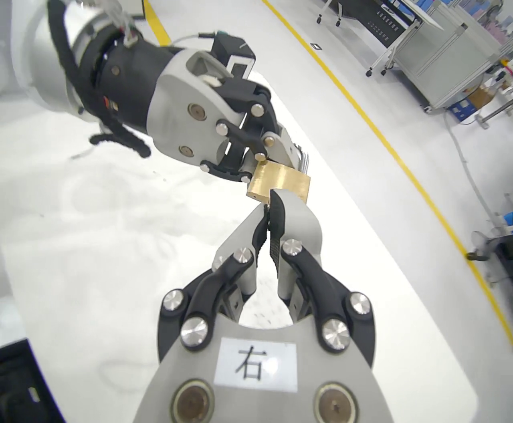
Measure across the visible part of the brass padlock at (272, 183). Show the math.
Physical size ≈ 4.5 cm
Edges: (252, 177), (307, 194)
Size in pixels = sqrt((307 - 252)^2 + (194 - 177)^2) = 58 px
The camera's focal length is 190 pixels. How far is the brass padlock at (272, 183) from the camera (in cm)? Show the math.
Distance = focal length * physical size / size in pixels = 190 * 4.5 / 58 = 14.7 cm
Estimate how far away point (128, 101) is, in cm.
11.2
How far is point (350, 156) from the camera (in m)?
1.564
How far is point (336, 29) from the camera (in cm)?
246.7
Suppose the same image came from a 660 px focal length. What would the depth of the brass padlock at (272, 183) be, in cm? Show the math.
Distance = focal length * physical size / size in pixels = 660 * 4.5 / 58 = 51.2 cm
